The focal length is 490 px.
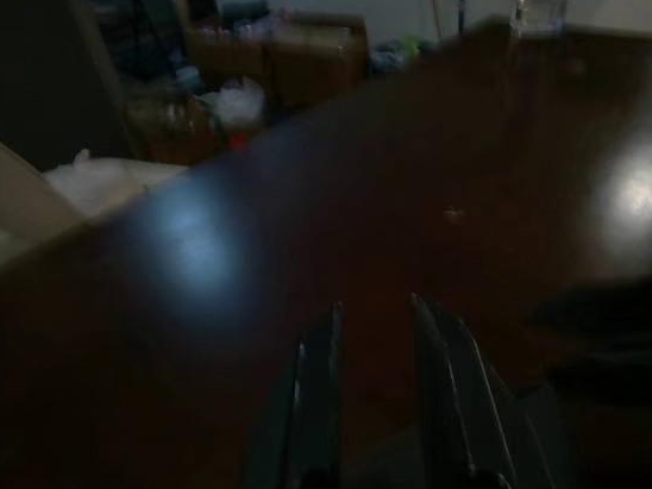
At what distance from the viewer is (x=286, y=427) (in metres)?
0.074

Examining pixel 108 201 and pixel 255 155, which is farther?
pixel 108 201

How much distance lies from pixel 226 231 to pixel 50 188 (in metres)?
0.606

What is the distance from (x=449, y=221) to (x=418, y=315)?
0.316 meters

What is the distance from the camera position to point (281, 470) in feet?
0.220

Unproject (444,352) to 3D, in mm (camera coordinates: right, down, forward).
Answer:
(21, 19, 85)

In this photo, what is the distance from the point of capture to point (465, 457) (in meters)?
0.067

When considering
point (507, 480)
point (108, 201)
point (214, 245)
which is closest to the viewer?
point (507, 480)

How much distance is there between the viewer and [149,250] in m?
0.405

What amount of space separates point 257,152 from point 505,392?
47.8cm

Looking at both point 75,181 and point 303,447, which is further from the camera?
point 75,181

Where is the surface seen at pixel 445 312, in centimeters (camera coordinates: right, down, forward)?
(2.4, 1.3, 9.6)

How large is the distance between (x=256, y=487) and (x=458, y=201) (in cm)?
38.6

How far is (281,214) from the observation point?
431 mm

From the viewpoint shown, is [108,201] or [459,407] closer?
[459,407]

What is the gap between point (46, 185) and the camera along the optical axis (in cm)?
85.9

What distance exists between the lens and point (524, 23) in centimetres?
77.9

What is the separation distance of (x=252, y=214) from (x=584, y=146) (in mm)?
327

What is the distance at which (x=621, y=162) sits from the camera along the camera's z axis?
0.442m

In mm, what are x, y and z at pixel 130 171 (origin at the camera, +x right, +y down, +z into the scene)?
(-409, -151, 1022)

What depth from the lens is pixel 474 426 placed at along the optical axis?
0.071 m

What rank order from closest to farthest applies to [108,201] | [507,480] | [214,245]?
[507,480] < [214,245] < [108,201]

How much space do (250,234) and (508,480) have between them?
1.174ft
